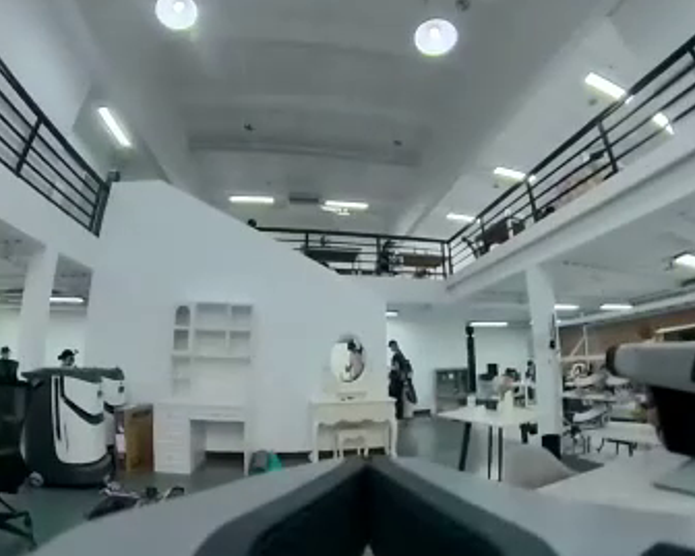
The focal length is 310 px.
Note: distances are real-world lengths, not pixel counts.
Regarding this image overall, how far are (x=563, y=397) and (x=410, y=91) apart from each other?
226.55 inches

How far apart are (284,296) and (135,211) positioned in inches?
95.68

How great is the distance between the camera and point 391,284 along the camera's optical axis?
5.789 metres

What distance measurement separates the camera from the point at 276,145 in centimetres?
696.7

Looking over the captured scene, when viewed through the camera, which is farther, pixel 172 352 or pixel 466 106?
pixel 466 106

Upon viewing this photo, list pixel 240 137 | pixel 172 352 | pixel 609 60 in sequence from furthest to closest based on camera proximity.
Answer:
1. pixel 240 137
2. pixel 609 60
3. pixel 172 352

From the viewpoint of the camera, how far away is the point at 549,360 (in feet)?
10.753

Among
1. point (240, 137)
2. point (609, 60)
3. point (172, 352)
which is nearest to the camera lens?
point (172, 352)

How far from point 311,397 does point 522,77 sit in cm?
562.4

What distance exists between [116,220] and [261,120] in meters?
3.740

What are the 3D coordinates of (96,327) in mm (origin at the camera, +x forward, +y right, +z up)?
(3364, -3188, -564)

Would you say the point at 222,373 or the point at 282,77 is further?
the point at 282,77

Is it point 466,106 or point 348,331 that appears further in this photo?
point 466,106

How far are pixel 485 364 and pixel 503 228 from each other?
4.690 meters

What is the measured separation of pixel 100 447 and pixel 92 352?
4.816ft

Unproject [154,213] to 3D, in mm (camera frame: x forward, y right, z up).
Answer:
(3929, -2637, 907)

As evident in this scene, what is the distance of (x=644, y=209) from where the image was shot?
2.162 metres

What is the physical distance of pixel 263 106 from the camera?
19.260 ft

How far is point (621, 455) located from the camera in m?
2.977

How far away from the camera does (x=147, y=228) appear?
3852mm

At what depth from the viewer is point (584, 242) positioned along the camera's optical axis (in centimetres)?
297.4

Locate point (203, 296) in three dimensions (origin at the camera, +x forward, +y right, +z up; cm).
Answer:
(370.9, -178.3, -21.1)

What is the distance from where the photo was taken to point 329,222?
31.625 feet
